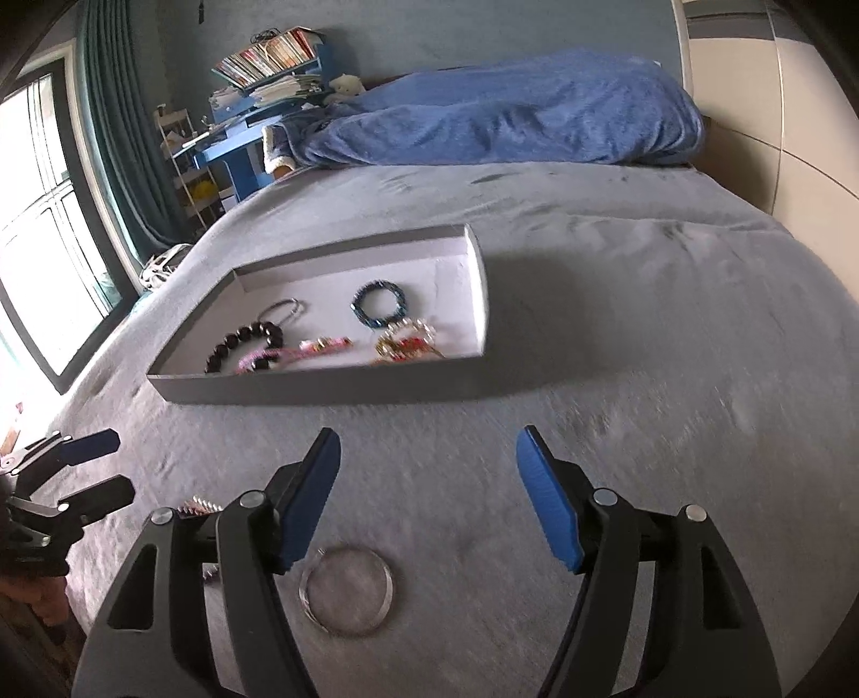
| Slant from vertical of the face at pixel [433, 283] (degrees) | 88 deg |
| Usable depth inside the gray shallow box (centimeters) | 3.3 centimeters |
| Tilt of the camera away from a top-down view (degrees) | 49 deg |
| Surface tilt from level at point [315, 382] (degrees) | 88 deg |
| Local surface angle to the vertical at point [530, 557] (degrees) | 90 deg |
